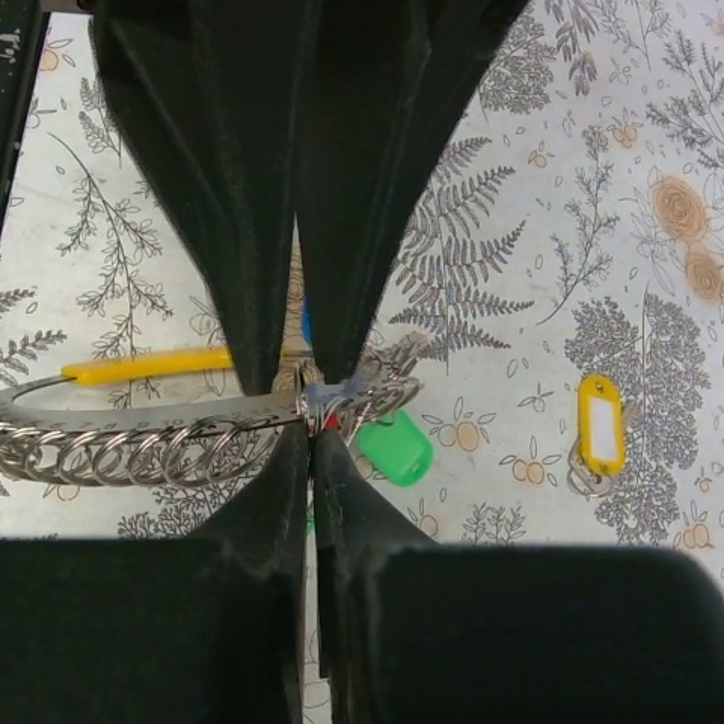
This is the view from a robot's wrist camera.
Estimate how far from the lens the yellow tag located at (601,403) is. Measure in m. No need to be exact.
That's 0.28 metres.
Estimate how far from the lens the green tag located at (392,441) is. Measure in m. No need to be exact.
That's 0.23 metres.
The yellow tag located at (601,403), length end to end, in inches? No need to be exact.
2 inches end to end.
